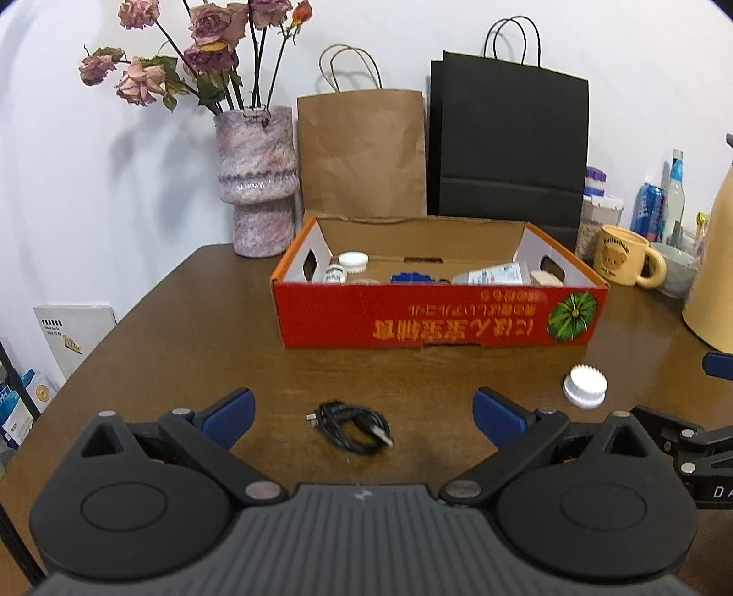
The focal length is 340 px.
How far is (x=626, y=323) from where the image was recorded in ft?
1.161

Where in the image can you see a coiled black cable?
(351, 427)

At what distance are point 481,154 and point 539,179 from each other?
0.107 m

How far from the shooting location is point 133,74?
0.959 feet

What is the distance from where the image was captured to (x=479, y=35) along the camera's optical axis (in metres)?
0.443

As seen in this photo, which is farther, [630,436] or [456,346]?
[456,346]

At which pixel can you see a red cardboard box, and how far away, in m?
(412, 317), 0.302 m

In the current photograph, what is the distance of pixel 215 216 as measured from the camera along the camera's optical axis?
0.626 meters

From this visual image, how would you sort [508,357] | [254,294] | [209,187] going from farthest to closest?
[209,187], [254,294], [508,357]

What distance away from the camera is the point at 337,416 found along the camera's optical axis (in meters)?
0.226

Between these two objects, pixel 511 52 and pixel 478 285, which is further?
pixel 511 52

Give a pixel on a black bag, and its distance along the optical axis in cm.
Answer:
(509,142), 44.5 cm

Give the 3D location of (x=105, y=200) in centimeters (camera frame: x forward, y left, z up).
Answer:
(59.6, 60.2, 24.6)

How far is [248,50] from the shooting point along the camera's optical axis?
1.526ft

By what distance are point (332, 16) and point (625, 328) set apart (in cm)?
66.7

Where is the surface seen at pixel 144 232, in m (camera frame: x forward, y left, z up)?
(0.639, 0.491, 0.166)

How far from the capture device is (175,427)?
0.263ft

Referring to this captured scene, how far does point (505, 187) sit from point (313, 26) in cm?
43.5

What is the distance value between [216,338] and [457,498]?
33.6cm

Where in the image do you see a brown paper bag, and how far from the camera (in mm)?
[362, 151], 505 mm

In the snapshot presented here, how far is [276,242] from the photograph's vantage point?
1.776 ft
